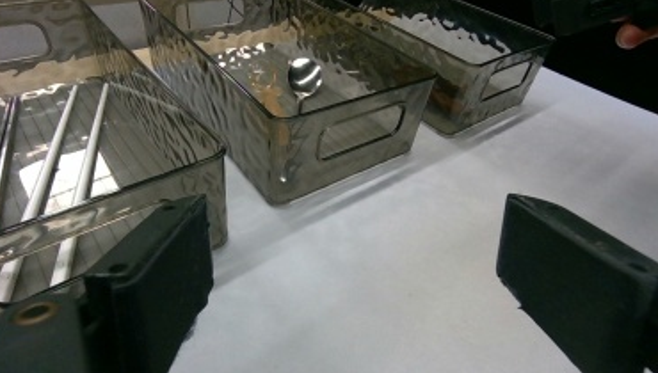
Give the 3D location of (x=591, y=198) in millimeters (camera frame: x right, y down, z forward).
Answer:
(230, 10, 338)

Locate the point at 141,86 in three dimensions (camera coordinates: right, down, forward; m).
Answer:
(-0.137, -0.073, 0.280)

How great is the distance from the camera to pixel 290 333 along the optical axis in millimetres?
213

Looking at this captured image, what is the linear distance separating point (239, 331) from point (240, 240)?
0.210ft

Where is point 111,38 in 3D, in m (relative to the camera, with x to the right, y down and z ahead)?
(-0.170, -0.116, 0.298)

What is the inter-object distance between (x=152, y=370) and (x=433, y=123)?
1.180 feet

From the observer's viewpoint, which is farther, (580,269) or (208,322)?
(208,322)

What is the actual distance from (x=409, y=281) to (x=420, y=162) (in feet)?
0.430

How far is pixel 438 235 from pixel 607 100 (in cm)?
37.9

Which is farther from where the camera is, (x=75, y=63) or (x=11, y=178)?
(x=75, y=63)

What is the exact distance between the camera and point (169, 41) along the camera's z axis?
13.24 inches

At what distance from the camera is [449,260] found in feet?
0.872

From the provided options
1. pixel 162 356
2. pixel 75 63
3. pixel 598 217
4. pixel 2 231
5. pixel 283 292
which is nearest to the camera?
pixel 162 356

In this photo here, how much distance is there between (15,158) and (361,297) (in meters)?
0.273

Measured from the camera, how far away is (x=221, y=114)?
29.7 cm

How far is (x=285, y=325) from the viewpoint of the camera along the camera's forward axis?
0.706 feet

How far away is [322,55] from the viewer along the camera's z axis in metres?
0.416

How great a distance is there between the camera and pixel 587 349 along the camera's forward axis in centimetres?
7.1

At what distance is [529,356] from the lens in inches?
8.64

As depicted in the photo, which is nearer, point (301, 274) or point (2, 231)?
point (2, 231)

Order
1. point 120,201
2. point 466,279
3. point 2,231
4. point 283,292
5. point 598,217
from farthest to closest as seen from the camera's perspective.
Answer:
1. point 598,217
2. point 466,279
3. point 283,292
4. point 120,201
5. point 2,231

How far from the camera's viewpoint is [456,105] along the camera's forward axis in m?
0.359

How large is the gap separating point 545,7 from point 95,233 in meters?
0.373
